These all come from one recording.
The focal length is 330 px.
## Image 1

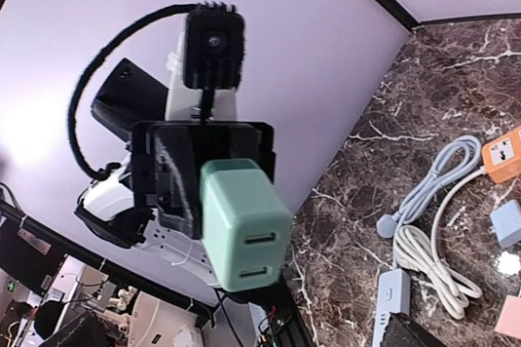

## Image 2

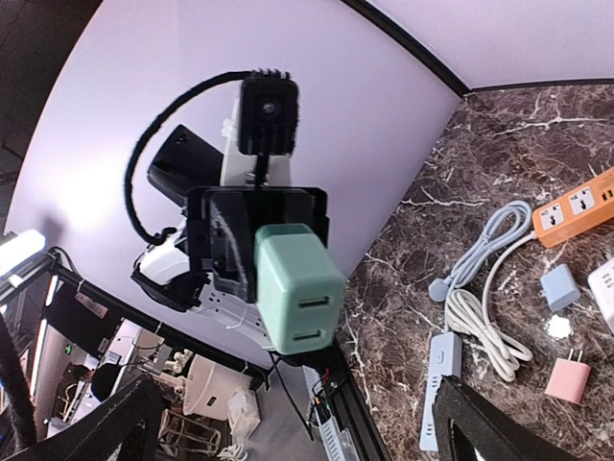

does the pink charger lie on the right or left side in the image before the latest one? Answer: right
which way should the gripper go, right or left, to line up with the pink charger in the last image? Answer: right
